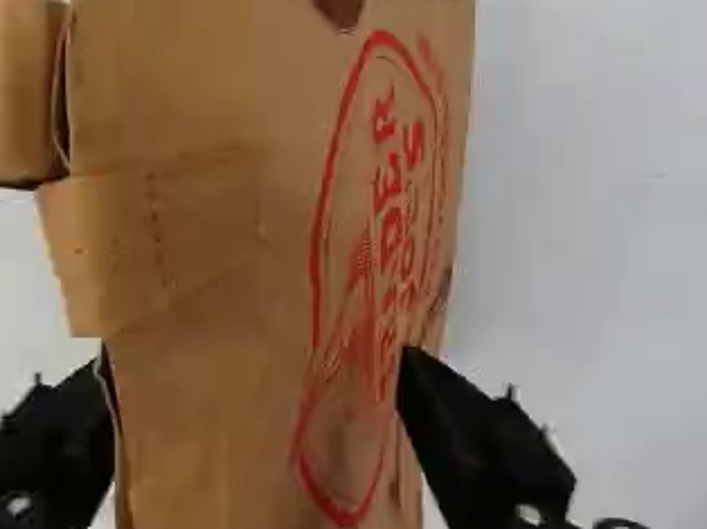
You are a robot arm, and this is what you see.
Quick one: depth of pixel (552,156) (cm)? About 38.2 centimeters from the camera.
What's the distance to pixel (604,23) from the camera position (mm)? 359 millimeters, roughly.
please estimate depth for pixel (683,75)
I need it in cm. 37.2 centimeters, roughly.
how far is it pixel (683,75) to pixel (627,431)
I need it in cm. Around 25.9 centimeters.
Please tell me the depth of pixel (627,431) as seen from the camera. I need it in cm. Pixel (627,431) sits about 44.9 centimeters away.
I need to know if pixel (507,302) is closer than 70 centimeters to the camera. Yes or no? yes
